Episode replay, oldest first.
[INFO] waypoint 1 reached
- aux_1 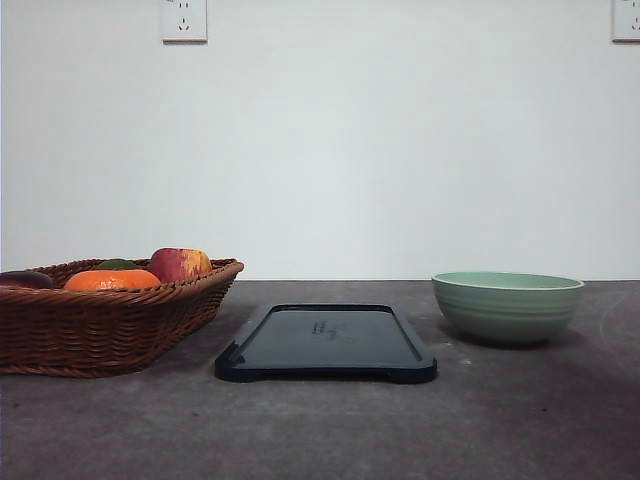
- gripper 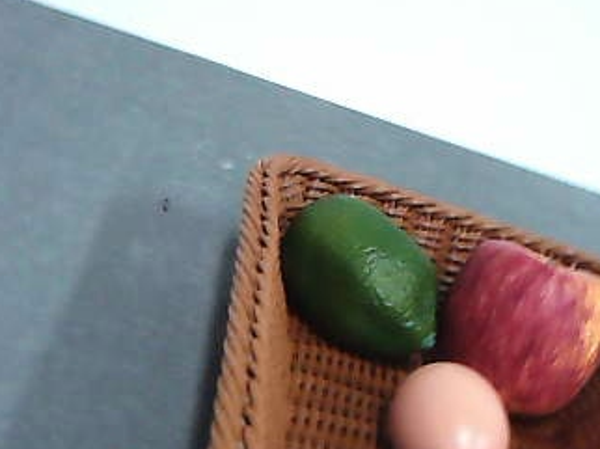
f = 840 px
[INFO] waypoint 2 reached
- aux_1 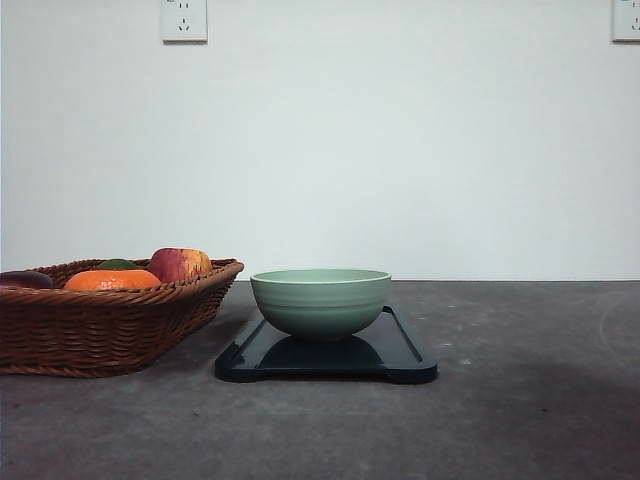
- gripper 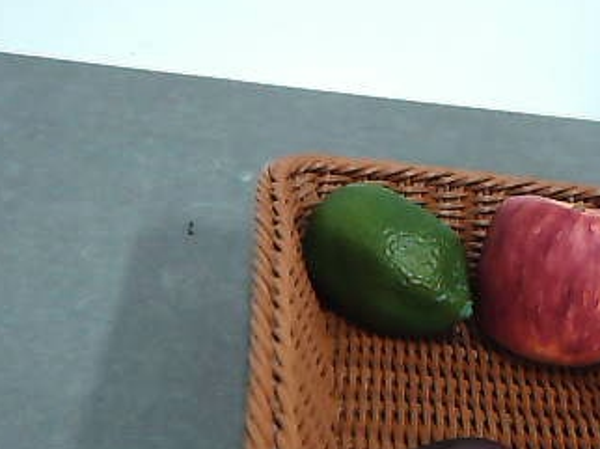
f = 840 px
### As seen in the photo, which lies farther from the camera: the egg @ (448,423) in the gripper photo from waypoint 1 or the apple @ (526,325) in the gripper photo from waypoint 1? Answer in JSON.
{"estimate": "apple"}

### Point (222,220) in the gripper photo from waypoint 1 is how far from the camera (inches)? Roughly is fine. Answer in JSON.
{"estimate_in": 19}

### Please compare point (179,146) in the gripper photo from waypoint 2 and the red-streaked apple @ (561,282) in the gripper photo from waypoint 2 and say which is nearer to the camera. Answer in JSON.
{"estimate": "red-streaked apple @ (561,282) in the gripper photo from waypoint 2"}

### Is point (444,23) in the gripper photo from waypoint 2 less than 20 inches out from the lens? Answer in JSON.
{"estimate": false}

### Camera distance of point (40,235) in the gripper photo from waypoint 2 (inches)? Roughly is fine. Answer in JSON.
{"estimate_in": 18}

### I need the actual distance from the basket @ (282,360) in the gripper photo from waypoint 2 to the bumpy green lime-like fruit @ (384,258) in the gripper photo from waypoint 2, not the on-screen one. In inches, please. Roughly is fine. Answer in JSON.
{"estimate_in": 4}

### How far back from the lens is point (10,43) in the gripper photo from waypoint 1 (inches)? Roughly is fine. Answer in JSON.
{"estimate_in": 24}

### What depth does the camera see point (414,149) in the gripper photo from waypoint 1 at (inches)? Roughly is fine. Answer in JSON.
{"estimate_in": 28}

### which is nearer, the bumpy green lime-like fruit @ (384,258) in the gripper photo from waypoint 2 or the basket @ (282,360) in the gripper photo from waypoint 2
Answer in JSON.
{"estimate": "basket"}

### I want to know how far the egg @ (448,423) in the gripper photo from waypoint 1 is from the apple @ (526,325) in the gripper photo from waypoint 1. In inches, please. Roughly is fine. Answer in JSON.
{"estimate_in": 3}

